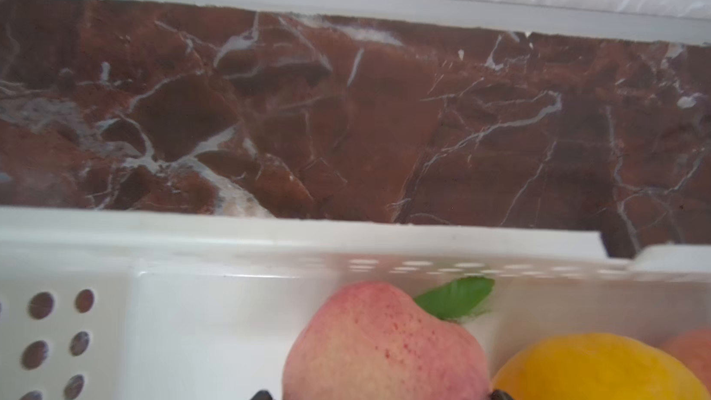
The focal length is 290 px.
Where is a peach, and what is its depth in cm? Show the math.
Location: (386, 374)
Edges: (283, 388), (489, 388)
Span in pixels = 489 - 283 = 206 px
Physical span ≈ 6.0 cm
Distance from the camera = focal length * physical span / span in pixels = 290 * 6.0 / 206 = 8.4 cm
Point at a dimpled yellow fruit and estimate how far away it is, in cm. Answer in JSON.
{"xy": [614, 398], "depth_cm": 9.1}
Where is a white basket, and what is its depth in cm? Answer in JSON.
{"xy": [208, 290], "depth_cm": 13.2}
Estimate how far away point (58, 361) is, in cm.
10.2
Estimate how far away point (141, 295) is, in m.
0.13
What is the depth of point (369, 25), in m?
0.16
